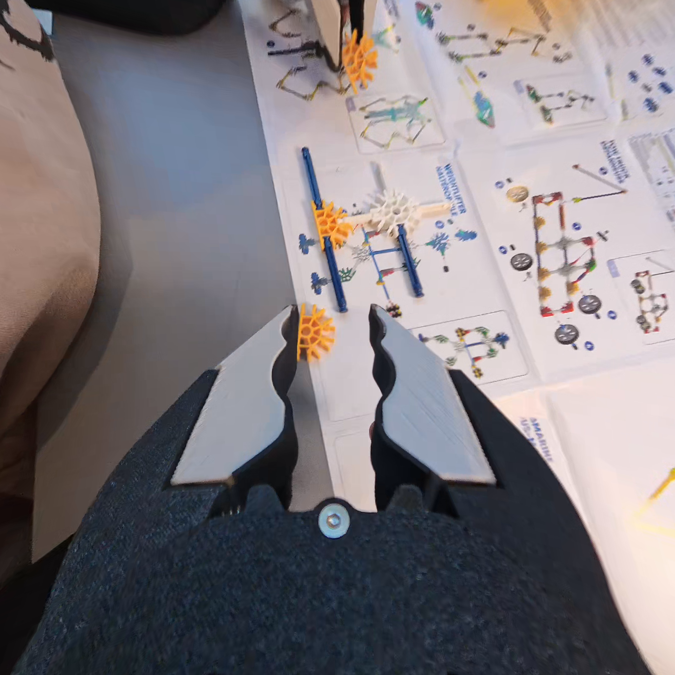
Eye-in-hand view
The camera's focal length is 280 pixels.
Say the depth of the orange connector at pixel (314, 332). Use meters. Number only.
0.183
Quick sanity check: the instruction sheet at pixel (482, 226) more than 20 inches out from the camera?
Nope.
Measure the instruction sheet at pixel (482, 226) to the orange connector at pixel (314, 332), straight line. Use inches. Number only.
5.8
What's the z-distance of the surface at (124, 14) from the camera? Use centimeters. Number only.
22.2
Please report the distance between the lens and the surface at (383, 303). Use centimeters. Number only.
19.3
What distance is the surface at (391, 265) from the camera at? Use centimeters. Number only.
19.9
